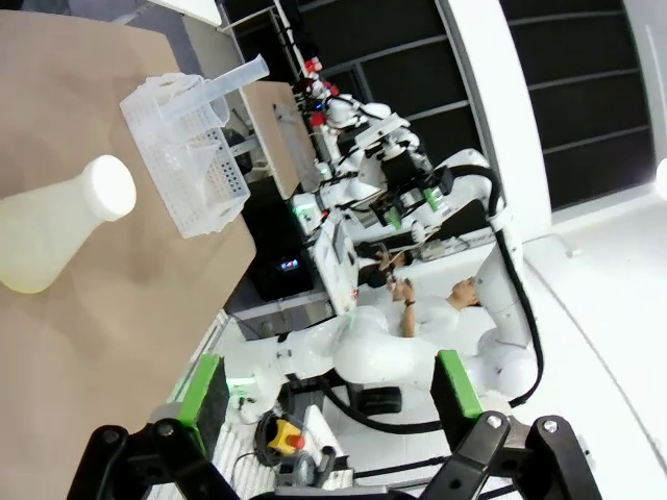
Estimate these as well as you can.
Operator: is the spot at pixel (224, 230) closer than 100 centimetres to the camera
Robot: yes
Operator: What distance separates the spot at pixel (539, 434) from the camera?
Robot: ~9 centimetres
Operator: Checking: how far is the spot at pixel (528, 59) from my camera right now?
Robot: ~381 centimetres
Operator: Check if the spot at pixel (336, 258) is closer to camera than the spot at pixel (547, 268).
Robot: yes
Operator: The spot at pixel (645, 318) nearer to the lens than the spot at pixel (611, 103)?
Robot: yes
Operator: distance the spot at pixel (528, 59) and the spot at pixel (611, 103)
Robot: ~144 centimetres
